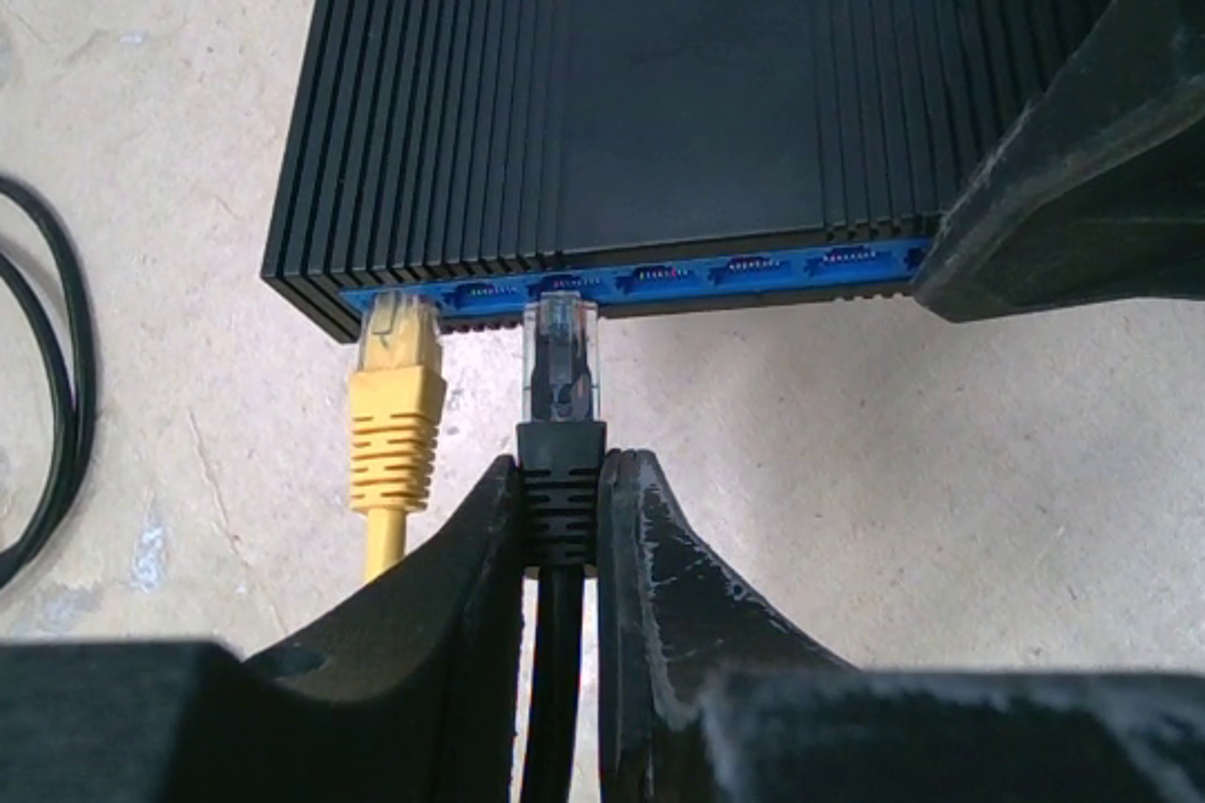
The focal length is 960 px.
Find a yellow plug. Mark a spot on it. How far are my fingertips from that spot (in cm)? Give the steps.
Where the fingertips would meet: pixel (581, 465), depth ≈ 14.8 cm
Yellow plug: pixel (398, 389), depth ≈ 14.8 cm
Ahead = object depth − fingertip depth = 14.8 − 14.8 = 0.0 cm
Right of the fingertips ≈ -2.8 cm
Down from the fingertips ≈ -1.2 cm
Straight-line distance = √(ahead² + right² + down²) = √(0.0² + (-2.8)² + (-1.2)²) = 3.0 cm
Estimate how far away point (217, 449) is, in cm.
27.8
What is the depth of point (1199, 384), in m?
0.21
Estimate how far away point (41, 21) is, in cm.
31.3
